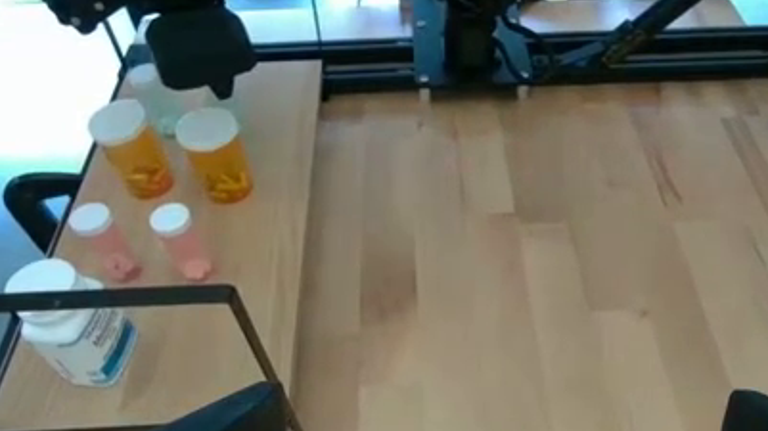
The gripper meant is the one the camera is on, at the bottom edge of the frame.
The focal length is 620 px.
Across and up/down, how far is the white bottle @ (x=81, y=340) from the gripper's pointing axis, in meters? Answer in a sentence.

Go 0.237 metres to the left and 0.091 metres down.

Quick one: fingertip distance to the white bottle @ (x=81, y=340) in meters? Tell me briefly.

approx 0.357 metres

